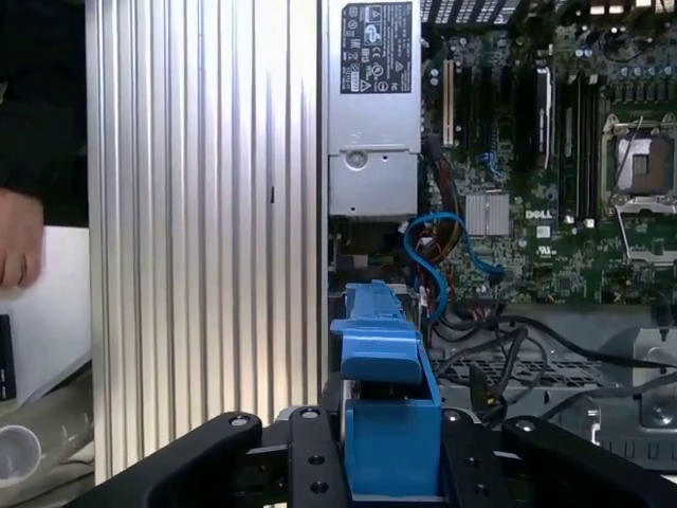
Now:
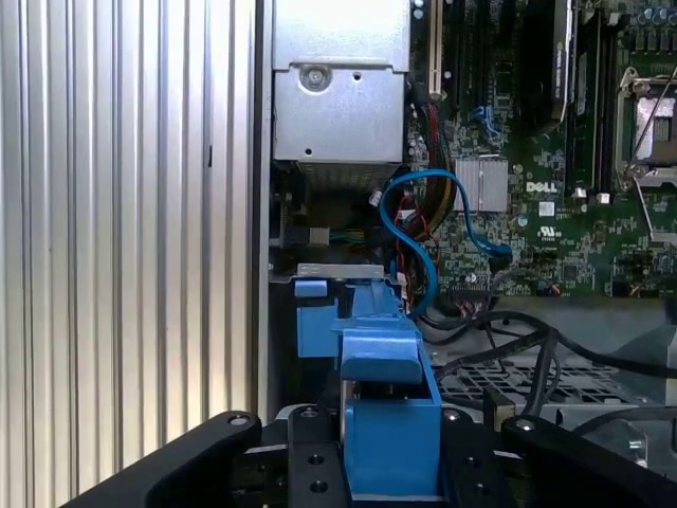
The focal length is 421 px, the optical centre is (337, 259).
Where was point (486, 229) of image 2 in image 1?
[493, 249]
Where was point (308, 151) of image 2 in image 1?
[353, 209]
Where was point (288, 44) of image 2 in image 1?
[338, 137]
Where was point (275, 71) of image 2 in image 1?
[330, 155]
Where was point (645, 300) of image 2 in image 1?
[632, 305]
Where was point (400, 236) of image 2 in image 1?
[419, 261]
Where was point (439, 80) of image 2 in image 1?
[451, 133]
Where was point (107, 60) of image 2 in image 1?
[194, 125]
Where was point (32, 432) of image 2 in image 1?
[142, 408]
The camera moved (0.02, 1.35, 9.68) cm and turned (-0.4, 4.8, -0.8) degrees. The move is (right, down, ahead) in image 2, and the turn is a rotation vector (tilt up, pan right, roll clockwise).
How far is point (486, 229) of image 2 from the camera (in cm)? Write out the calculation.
Same point in image 1: (493, 249)
Lens distortion: small
Without the rotation = (493, 249) rotated by (0.4, -4.8, 0.8) degrees = (454, 248)
Parallax in x = 454 − 486 = -32 px
Pixels from centre = 454 − 337 = 117 px
Depth = (focal length × move right − pixels from centre × move ahead) ÷ parallax = (421 × 0.02 − 117 × 9.68) ÷ (-32) = (8.42 − 1132.56) ÷ (-32) = -1124.14 ÷ (-32) = 35.1 cm
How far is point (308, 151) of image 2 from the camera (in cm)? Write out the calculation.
Same point in image 1: (353, 209)
Lens distortion: small
Without the rotation = (353, 209) rotated by (0.4, -4.8, 0.8) degrees = (318, 206)
Parallax in y = 206 − 151 = 55 px
Pixels from centre = 206 − 259 = -53 px
Depth = (focal length × move down − pixels from centre × move ahead) ÷ parallax = (421 × 1.35 − (-53) × 9.68) ÷ 55 = (568.35 − (-513.04)) ÷ 55 = 1081.39 ÷ 55 = 19.7 cm
